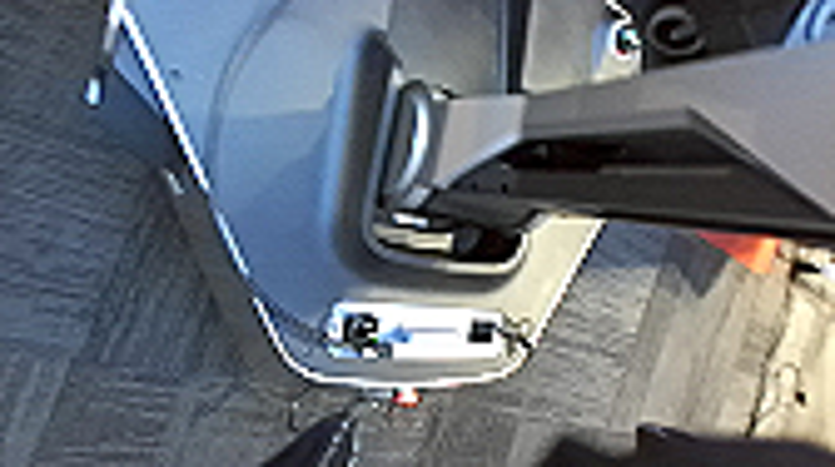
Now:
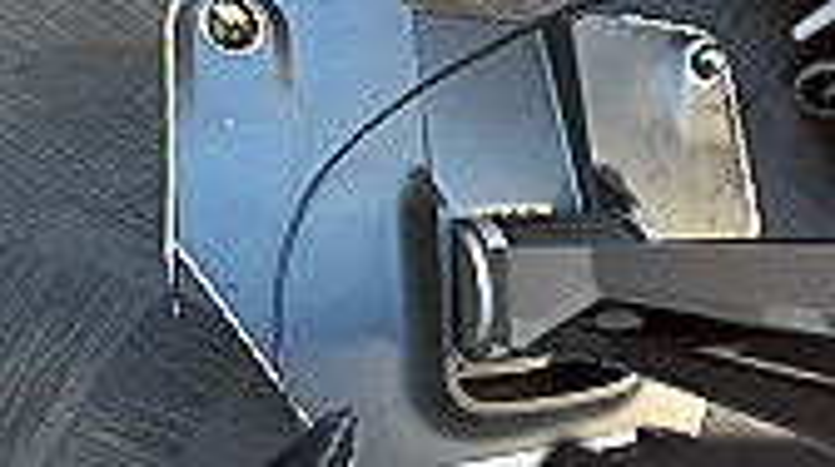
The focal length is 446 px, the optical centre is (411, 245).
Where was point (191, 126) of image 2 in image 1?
out of view
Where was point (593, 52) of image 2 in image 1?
out of view
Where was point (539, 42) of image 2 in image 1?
out of view
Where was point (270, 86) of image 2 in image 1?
out of view
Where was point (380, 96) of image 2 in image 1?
out of view
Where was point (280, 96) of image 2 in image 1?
out of view
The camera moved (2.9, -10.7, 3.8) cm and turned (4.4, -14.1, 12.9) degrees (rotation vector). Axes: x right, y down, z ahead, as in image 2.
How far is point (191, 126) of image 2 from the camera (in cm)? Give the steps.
In image 1: out of view, so can't triangulate
Depth: about 37.8 cm
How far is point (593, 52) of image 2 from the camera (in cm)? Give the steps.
In image 1: out of view, so can't triangulate
Depth: about 51.0 cm
